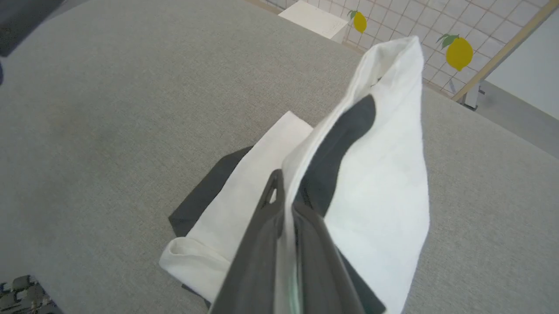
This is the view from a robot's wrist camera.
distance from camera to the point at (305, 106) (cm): 27.1
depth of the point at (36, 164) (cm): 22.7
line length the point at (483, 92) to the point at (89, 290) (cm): 107.0
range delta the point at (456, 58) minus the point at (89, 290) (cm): 49.5
